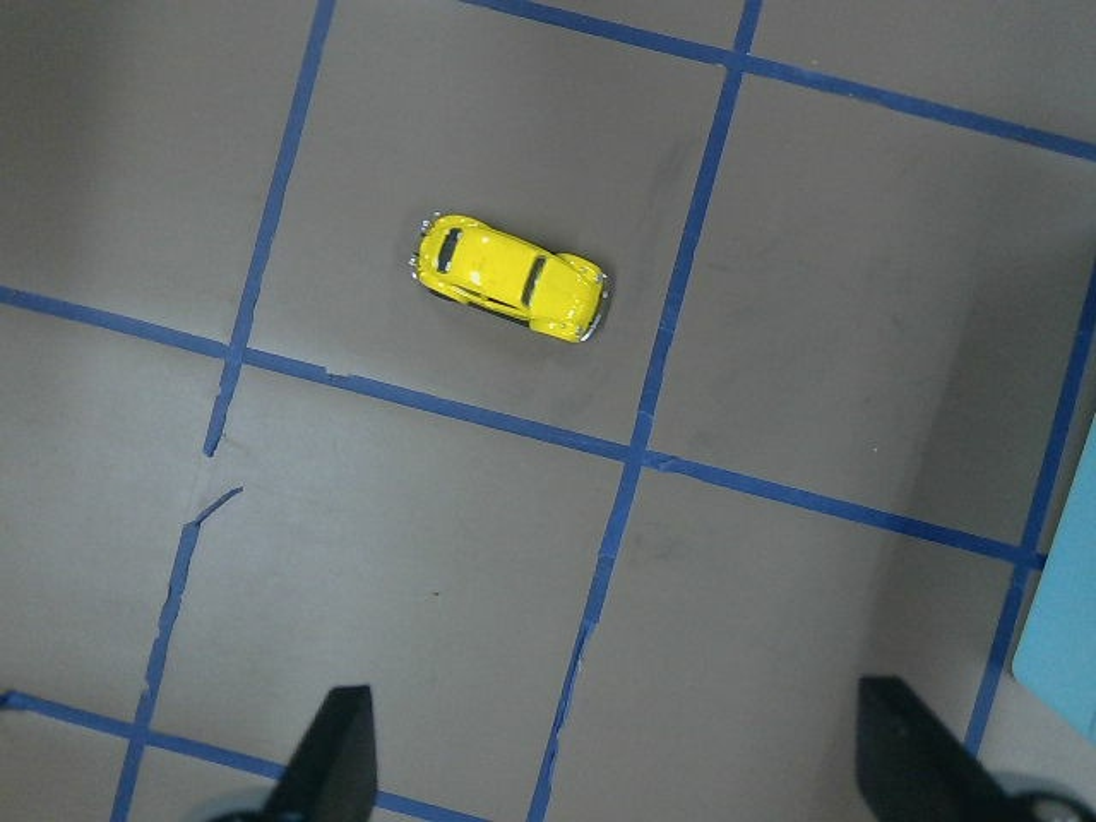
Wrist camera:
[request] What size is the car along its longest edge? A rough figure will do.
[reply] around 114 mm
[request] Find the true width of the car. A rough figure will do.
[reply] around 45 mm
[request] What's the distance to the car from the camera position? A rough figure will do.
[reply] around 451 mm
